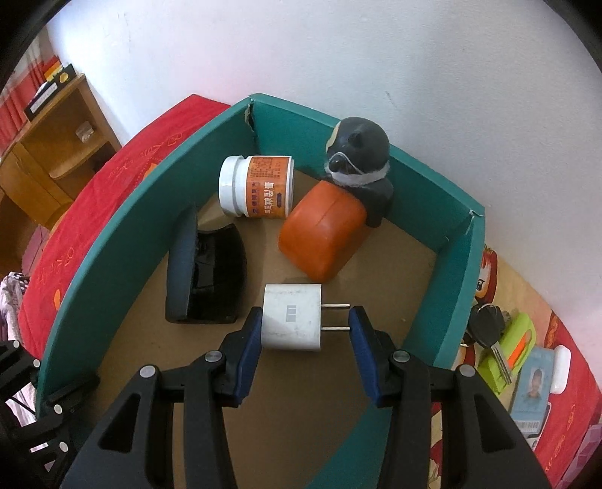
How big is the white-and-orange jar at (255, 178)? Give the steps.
Real size ≈ 4.0 cm
Edge pixels: (254, 218), (256, 155)
Size in the image = √((256 − 254)² + (218 − 155)²) = 63 px
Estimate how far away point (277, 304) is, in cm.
11.9
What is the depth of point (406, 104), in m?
0.13
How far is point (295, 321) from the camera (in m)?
0.12
